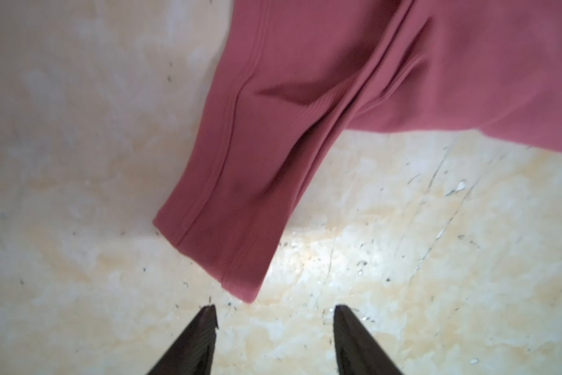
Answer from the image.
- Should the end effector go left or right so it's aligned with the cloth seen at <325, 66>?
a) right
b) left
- a
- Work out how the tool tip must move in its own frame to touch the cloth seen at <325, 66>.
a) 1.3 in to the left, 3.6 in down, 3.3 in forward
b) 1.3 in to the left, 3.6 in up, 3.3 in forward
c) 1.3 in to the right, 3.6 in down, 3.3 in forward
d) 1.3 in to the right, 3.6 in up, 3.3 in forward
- d
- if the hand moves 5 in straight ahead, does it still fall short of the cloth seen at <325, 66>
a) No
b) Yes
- a
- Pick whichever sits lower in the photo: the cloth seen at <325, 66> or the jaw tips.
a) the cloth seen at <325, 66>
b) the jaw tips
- b
